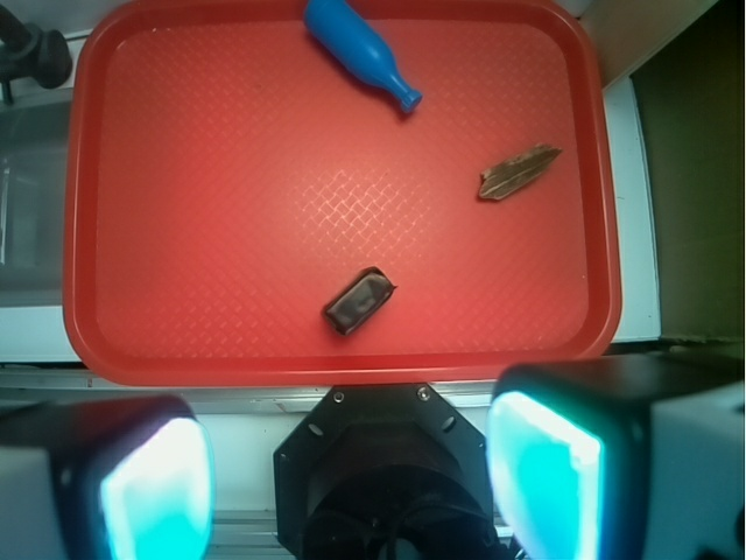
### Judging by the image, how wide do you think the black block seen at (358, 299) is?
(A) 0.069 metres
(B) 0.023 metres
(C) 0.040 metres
B

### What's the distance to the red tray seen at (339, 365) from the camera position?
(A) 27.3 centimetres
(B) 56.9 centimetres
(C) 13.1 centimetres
A

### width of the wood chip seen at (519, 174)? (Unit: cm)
2.3 centimetres

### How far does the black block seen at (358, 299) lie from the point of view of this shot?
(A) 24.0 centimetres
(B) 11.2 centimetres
A

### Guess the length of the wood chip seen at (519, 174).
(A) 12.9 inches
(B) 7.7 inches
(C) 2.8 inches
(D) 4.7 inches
C

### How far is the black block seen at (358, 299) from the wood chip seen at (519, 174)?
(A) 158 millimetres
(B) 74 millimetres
A

